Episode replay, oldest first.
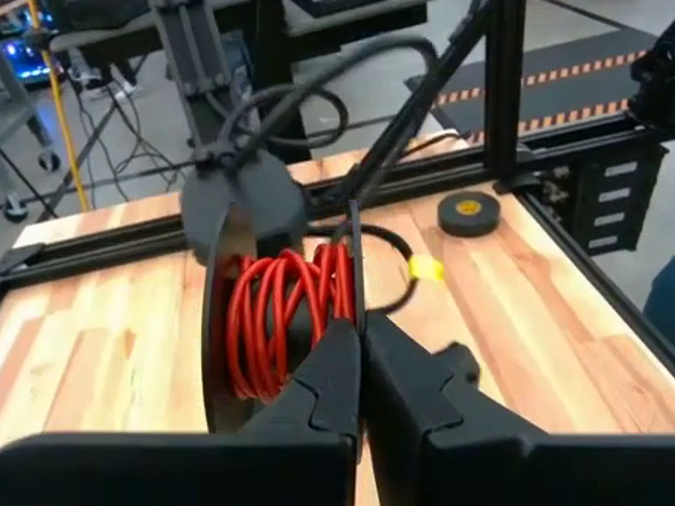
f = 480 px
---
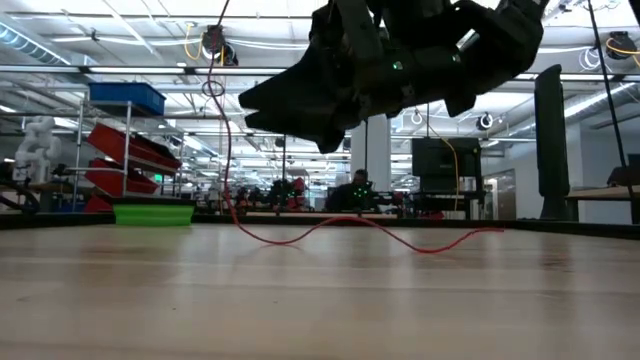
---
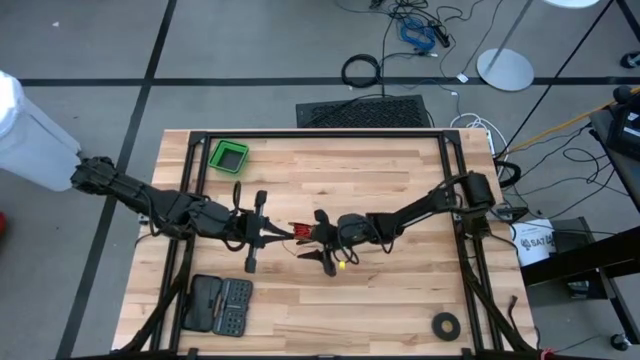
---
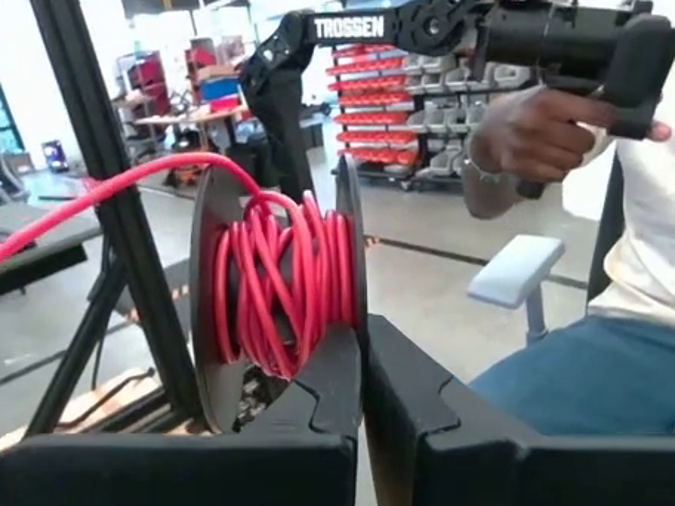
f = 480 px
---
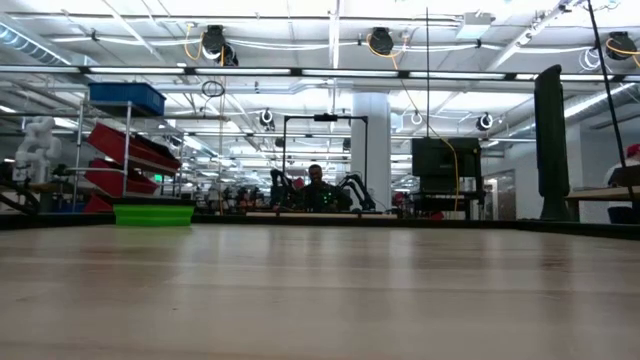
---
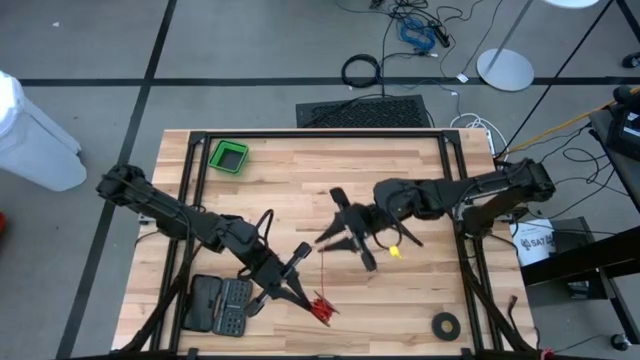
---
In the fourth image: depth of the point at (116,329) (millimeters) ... 2444
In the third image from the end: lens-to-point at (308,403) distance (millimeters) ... 65
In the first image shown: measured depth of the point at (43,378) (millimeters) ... 536
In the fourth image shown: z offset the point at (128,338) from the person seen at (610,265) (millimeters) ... 1491
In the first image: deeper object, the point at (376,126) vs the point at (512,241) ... point at (376,126)
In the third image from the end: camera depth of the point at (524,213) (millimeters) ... 3018
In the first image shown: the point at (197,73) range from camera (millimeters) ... 336
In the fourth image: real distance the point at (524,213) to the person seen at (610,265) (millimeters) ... 2295
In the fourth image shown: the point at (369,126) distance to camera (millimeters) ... 3879
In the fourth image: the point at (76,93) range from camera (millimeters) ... 467
